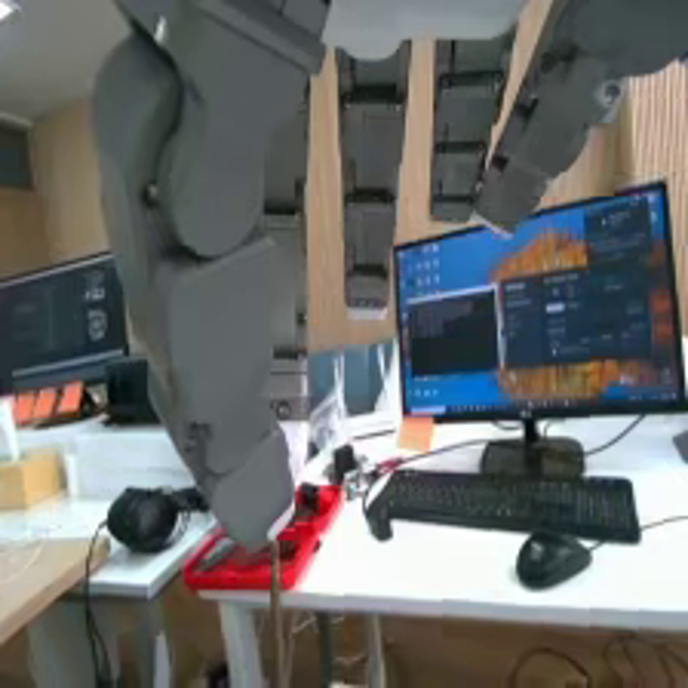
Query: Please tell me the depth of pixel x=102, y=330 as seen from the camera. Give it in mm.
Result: Maybe 1354 mm.
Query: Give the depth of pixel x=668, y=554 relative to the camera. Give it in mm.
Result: Approximately 560 mm.
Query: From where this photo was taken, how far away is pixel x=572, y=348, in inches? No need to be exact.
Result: Maybe 32 in.
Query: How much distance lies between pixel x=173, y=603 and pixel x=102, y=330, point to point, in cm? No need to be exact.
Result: 123 cm or so.
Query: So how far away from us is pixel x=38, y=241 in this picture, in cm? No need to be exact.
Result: The camera is 357 cm from pixel x=38, y=241.
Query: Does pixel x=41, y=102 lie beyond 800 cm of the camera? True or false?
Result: False
